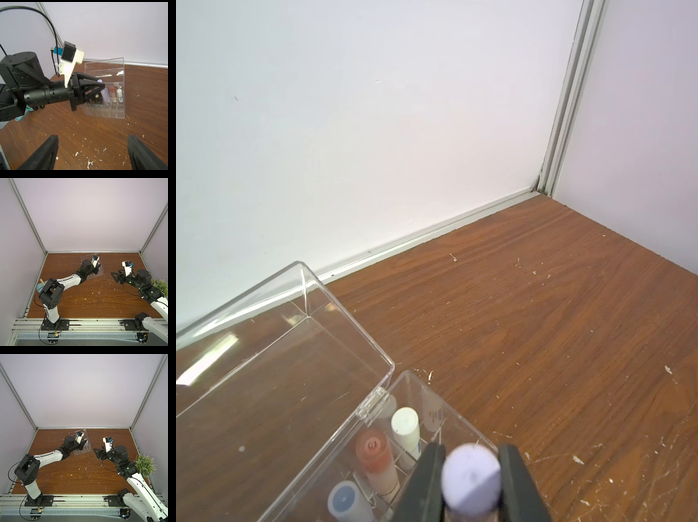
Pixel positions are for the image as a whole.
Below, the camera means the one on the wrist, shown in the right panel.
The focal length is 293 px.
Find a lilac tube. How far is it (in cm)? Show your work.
Location: (471, 475)
Edges: (440, 482), (501, 482)
Span in the image = 501 - 440 = 61 px
Actual span ≈ 1.6 cm
Depth = focal length · actual span / span in the image = 293 · 1.6 / 61 = 7.7 cm
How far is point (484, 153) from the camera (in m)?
0.501
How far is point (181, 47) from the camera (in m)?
0.237
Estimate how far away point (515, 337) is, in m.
0.357
